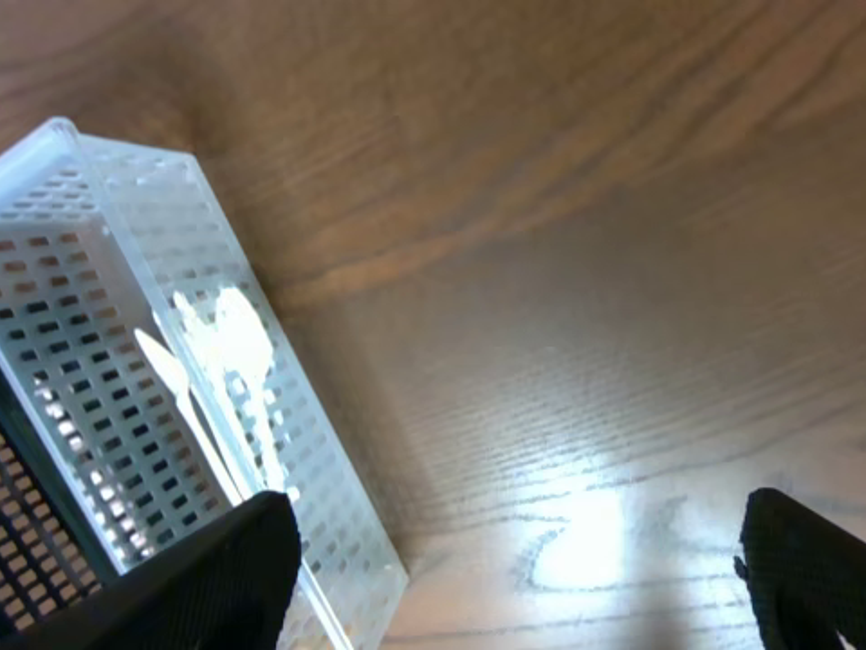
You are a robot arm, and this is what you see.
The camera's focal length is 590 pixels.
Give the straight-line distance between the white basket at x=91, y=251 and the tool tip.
Roughly 41.7 cm
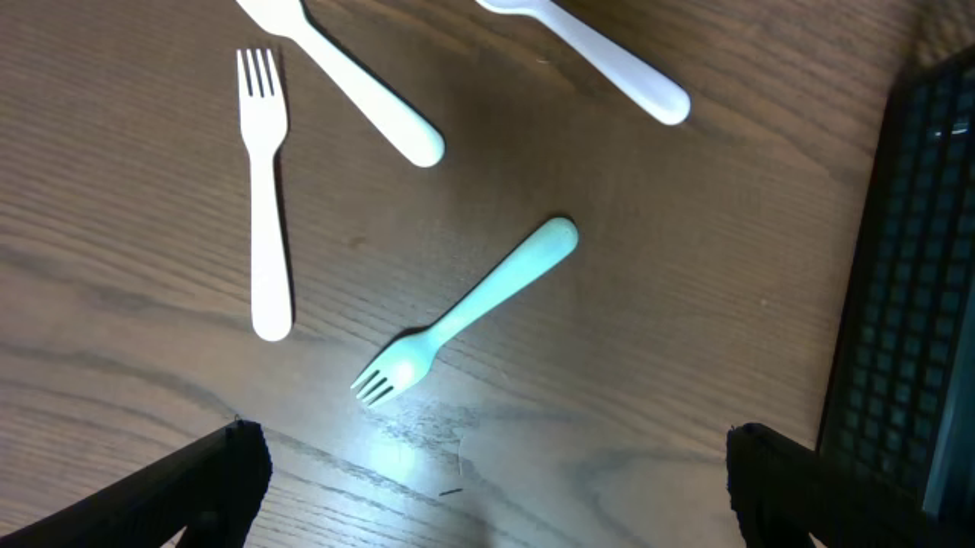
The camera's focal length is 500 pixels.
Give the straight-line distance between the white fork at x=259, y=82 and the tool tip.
Roughly 26.7 cm
